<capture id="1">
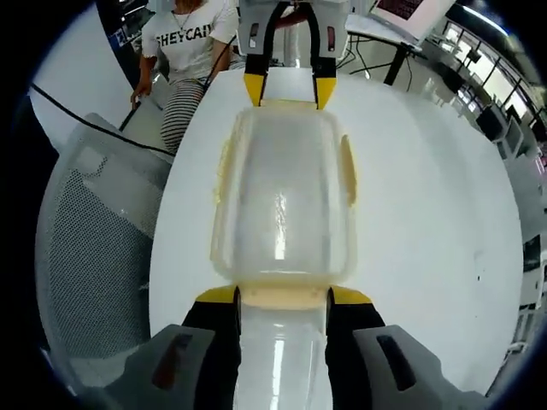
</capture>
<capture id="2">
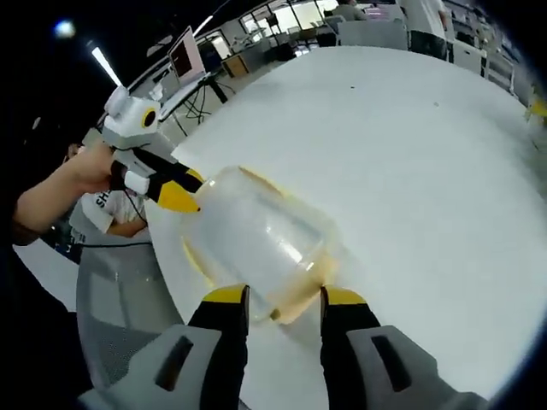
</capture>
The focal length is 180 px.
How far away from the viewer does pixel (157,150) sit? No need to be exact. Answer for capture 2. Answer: Looks like 210 mm.
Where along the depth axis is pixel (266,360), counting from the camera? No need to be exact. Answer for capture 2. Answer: The depth is 147 mm.
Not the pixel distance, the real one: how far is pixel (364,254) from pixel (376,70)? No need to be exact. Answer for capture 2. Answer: Looks like 552 mm.
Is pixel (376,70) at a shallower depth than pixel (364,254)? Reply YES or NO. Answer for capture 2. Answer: NO
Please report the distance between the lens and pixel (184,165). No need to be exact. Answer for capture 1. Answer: Maybe 249 mm.
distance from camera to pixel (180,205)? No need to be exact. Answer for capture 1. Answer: The depth is 227 mm.
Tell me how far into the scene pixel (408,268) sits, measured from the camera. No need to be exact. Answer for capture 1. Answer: Depth: 195 mm.
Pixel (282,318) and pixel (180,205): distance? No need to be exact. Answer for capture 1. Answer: My estimate is 198 mm.
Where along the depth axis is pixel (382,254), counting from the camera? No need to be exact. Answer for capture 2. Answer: It's about 165 mm away.
